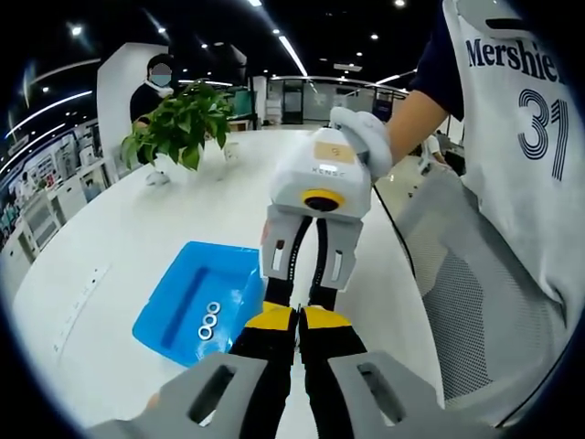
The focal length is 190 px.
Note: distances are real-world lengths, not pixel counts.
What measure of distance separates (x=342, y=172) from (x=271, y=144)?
1032 mm

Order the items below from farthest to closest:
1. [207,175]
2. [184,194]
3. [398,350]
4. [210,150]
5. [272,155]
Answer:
[210,150], [272,155], [207,175], [184,194], [398,350]

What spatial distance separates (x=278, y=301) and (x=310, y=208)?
84mm

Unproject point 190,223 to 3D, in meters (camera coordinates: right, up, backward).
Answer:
(-0.234, -0.007, -0.384)

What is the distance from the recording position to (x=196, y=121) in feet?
1.42

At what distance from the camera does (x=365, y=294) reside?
246mm

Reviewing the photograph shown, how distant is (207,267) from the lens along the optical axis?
27.4 cm

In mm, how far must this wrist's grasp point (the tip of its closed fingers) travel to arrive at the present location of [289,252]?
59

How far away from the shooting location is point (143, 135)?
0.40m

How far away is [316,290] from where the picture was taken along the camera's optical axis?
0.15m

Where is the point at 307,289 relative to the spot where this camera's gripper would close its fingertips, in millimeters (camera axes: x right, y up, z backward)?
(13, -38, -143)

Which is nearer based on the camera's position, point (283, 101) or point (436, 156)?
point (436, 156)

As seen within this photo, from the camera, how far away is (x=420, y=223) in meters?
0.33

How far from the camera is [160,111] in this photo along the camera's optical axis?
0.42 metres

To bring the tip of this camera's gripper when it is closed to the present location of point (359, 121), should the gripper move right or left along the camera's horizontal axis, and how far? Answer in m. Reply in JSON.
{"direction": "right", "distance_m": 0.042}

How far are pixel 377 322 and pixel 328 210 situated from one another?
17.8 centimetres

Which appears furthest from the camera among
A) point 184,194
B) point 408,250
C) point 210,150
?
point 210,150

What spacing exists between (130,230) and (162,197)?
17.5cm

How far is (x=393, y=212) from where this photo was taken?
1.94m

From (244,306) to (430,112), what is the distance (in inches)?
14.29

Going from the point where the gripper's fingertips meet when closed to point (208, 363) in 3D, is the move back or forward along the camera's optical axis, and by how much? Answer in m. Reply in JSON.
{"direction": "back", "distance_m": 0.069}

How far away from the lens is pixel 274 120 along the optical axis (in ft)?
19.49

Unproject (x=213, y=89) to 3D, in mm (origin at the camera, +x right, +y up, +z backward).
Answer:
(-265, 421, -473)

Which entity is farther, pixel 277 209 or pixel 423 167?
pixel 423 167

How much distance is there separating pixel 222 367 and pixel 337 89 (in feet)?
22.54

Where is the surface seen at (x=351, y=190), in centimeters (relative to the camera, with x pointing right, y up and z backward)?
(3.4, 1.8, -11.4)

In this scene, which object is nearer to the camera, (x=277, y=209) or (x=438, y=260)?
(x=277, y=209)
